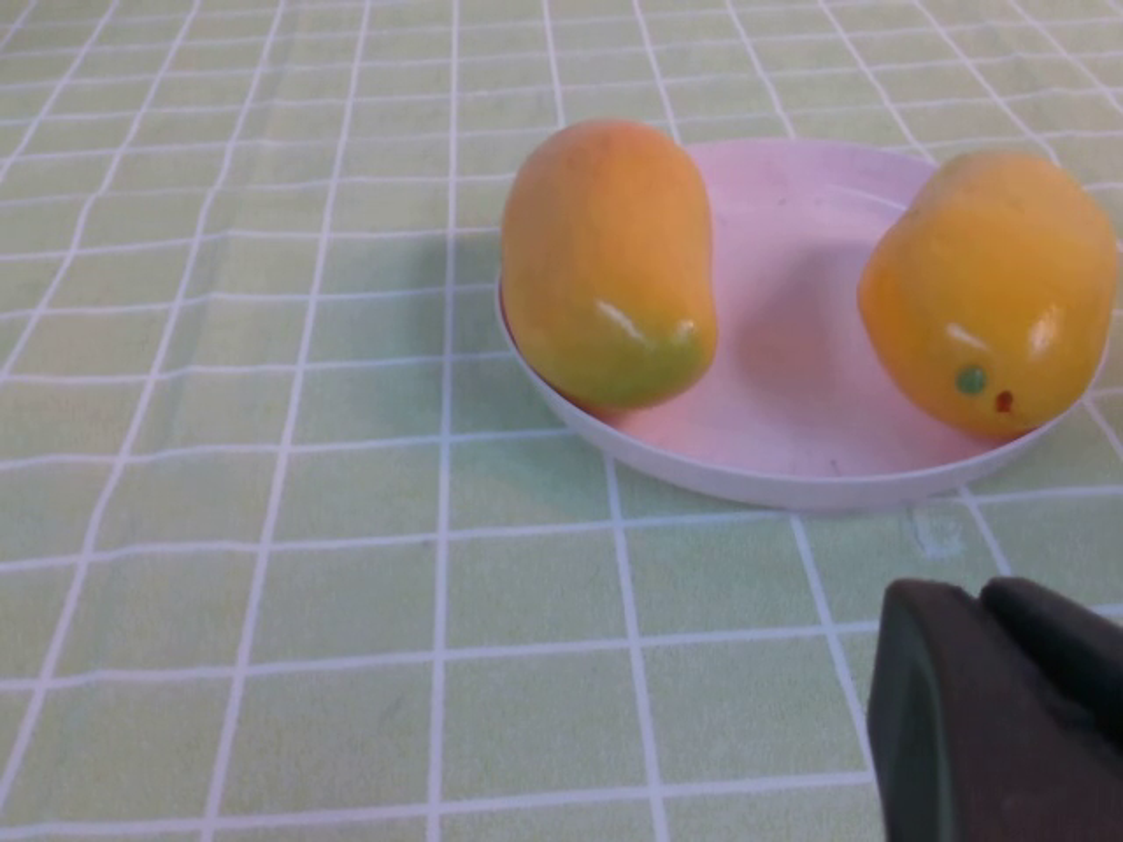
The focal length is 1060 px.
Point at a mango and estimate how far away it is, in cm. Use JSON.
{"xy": [606, 241], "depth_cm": 29.0}
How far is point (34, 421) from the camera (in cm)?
33.3
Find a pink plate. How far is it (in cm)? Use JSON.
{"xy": [797, 421], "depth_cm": 31.8}
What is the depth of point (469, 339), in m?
0.36
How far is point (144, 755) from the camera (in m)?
0.24
